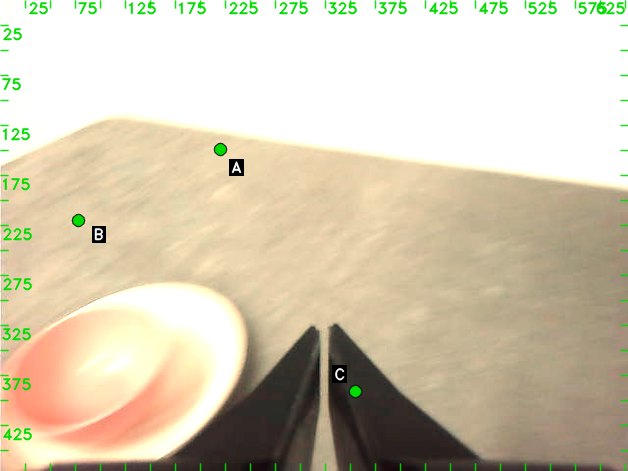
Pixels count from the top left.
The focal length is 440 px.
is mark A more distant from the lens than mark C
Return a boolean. true
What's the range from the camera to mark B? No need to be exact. The camera is 0.63 m from mark B.
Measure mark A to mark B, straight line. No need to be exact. It comes to 0.28 m.
